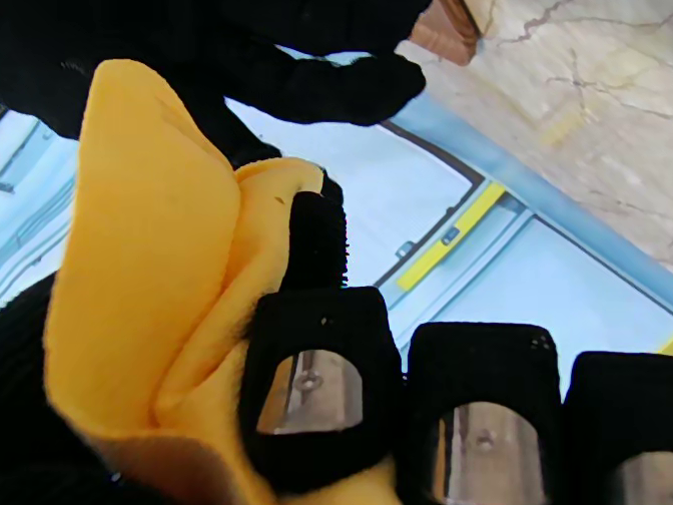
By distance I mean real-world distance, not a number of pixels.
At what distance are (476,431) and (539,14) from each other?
0.278 meters

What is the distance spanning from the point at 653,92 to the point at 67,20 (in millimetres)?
241

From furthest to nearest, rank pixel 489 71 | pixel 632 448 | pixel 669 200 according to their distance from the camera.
pixel 489 71 → pixel 669 200 → pixel 632 448

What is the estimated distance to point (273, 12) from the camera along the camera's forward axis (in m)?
0.188

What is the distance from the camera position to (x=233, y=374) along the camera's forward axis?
72mm

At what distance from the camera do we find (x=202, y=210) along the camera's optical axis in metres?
0.084

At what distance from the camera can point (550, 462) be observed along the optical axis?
59 mm

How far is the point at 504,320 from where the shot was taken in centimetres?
47.3

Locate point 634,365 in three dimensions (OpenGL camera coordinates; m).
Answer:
(0.037, -0.014, -0.066)

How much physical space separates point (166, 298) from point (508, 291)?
44.6 centimetres

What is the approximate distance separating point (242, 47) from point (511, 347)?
0.158 metres

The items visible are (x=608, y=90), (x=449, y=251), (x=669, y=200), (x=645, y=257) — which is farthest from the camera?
(x=449, y=251)

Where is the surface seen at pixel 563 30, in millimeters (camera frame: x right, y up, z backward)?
(115, 111, -274)

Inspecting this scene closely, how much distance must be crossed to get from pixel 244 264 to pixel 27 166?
111.3 cm

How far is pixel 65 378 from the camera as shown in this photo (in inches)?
2.47

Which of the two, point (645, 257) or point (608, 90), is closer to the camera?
point (608, 90)

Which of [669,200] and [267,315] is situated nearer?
[267,315]

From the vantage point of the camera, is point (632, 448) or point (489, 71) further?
point (489, 71)

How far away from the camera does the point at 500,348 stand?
0.071 m

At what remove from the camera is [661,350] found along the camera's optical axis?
0.405 metres

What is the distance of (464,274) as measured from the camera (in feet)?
1.674

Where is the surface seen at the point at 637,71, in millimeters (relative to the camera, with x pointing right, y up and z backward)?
(139, 83, -248)
